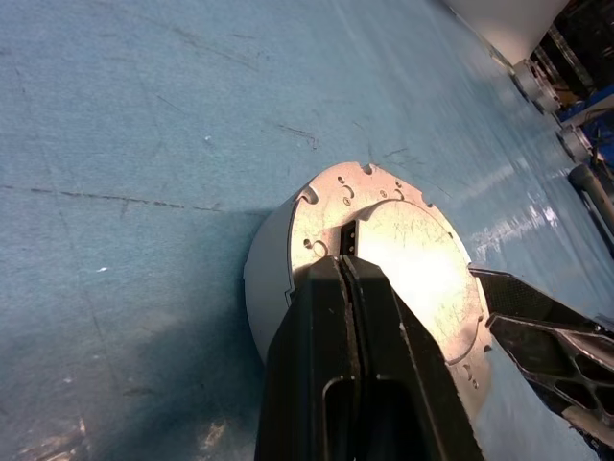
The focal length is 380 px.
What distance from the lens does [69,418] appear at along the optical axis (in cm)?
8.4

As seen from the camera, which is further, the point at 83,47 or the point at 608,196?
the point at 608,196

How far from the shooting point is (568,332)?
123 mm

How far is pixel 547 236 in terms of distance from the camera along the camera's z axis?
1.479 feet

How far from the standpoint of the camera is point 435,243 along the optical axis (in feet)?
0.432

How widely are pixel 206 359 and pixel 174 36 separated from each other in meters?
0.138

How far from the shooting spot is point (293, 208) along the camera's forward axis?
0.108 m

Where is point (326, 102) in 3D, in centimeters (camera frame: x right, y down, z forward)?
(1.2, -7.9, 22.8)

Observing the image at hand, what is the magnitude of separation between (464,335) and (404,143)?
190 millimetres

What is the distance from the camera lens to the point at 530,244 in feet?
1.283

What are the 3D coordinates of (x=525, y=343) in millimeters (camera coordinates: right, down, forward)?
(75, 38, 128)

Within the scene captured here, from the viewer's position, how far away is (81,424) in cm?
8.5

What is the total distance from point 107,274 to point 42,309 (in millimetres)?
18

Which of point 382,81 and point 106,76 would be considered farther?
point 382,81

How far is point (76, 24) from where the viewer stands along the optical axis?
133 millimetres

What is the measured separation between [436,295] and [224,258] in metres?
0.072

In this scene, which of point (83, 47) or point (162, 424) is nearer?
point (162, 424)

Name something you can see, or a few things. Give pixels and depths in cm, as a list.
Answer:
- lid (403, 260): 11.9 cm
